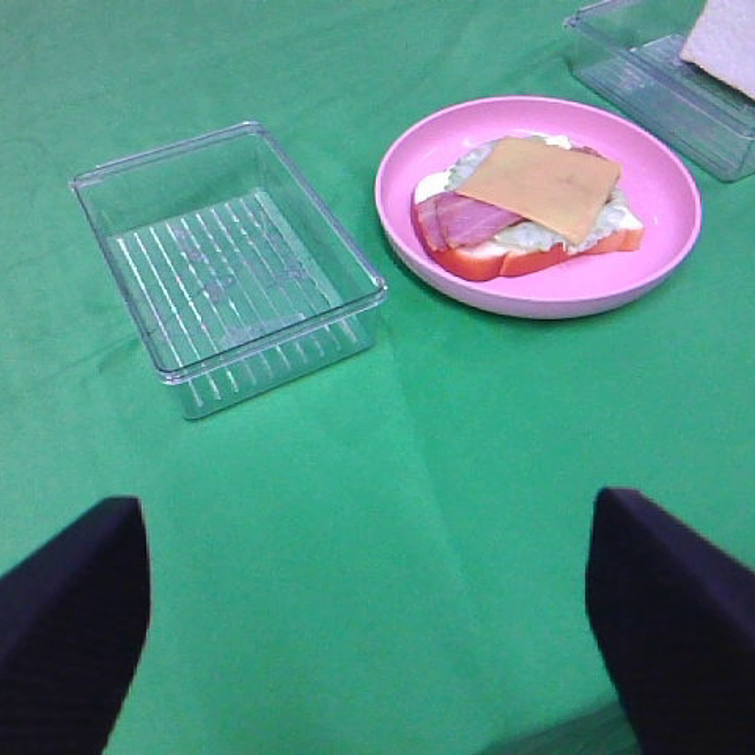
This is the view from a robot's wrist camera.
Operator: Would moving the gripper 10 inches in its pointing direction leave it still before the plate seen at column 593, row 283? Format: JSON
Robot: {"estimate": true}
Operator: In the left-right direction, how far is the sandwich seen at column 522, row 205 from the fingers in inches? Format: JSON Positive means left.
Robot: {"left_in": -4.2}
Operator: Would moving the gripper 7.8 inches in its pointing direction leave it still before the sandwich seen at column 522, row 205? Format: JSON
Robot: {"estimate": true}
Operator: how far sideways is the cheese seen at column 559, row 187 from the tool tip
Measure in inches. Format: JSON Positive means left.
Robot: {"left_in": -5.2}
